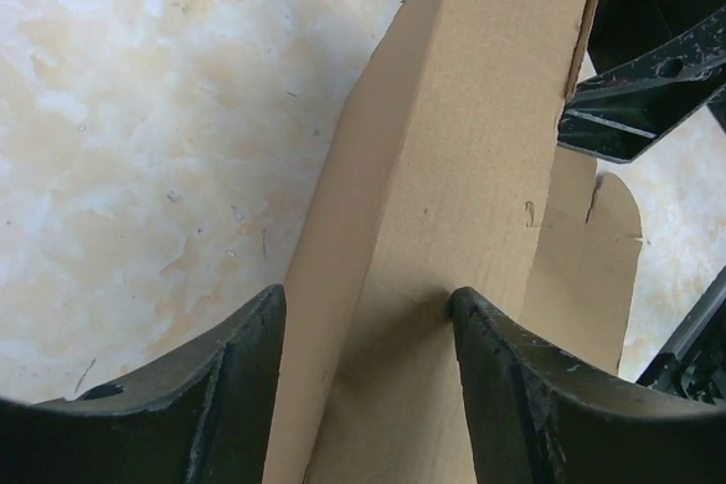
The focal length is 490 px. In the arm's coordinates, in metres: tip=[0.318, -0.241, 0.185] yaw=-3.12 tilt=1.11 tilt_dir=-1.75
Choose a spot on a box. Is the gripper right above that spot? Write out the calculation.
Box: at (434, 190)
Spot straight below the gripper: (374, 300)
Offset right in the picture ≈ 0.017 m
Offset up in the picture ≈ 0.035 m
Picture right, in the arm's axes = (cos(yaw), sin(yaw)) = (cos(-3.12), sin(-3.12)) = (-1.000, -0.022)
Picture up, in the arm's axes = (-sin(yaw), cos(yaw)) = (0.022, -1.000)
Move = offset right · picture right + offset up · picture up = 0.017 · (-1.000, -0.022) + 0.035 · (0.022, -1.000) = (-0.016, -0.035) m
Target = tip + move = (0.318, -0.241) + (-0.016, -0.035) = (0.302, -0.276) m
Length of the move = √((-0.016)² + (-0.035)²) = 0.038 m
Lined up (within 0.02 m)? 0.038 ≥ 0.02, so no
